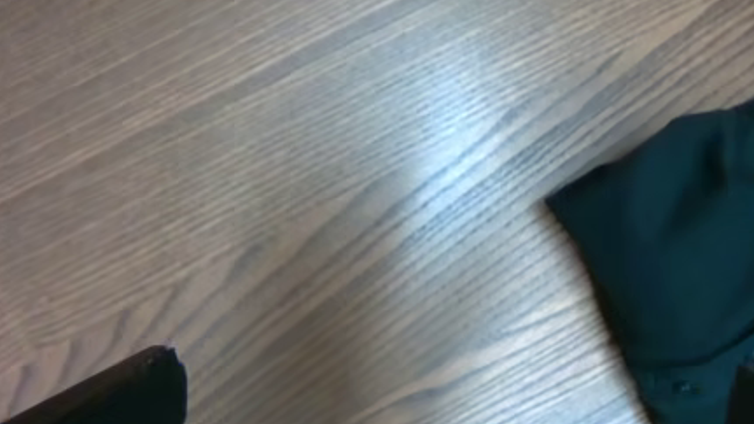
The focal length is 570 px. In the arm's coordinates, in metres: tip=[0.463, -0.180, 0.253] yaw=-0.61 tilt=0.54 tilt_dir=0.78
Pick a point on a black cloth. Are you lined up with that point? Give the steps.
Black cloth: at (732, 237)
Going straight down, the gripper lands at: (413, 264)
Error right in the picture ≈ 0.176 m
Error up in the picture ≈ 0.019 m
Picture right, in the arm's axes = (cos(yaw), sin(yaw)) = (cos(-0.61), sin(-0.61)) = (0.820, -0.573)
Picture up, in the arm's axes = (-sin(yaw), cos(yaw)) = (0.573, 0.820)
Move = error right × picture right + error up × picture up = 0.176 × (0.820, -0.573) + 0.019 × (0.573, 0.820) = (0.155, -0.085) m
New position = tip + move = (0.463, -0.180) + (0.155, -0.085) = (0.618, -0.265) m
Distance to move = √(0.155² + (-0.085)²) = 0.177 m
Lined up (within 0.02 m)? 0.177 ≥ 0.02, so no
